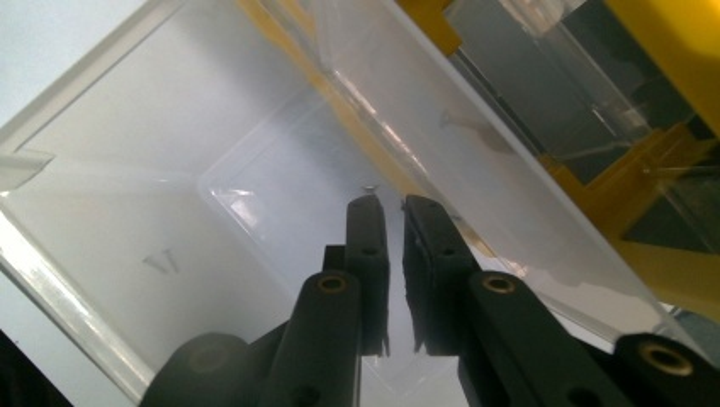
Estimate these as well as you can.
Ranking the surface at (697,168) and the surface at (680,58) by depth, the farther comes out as the surface at (697,168).
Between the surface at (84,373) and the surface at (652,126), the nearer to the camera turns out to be the surface at (652,126).
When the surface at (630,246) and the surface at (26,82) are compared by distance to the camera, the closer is the surface at (630,246).
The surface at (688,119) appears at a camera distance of 14.4 cm.
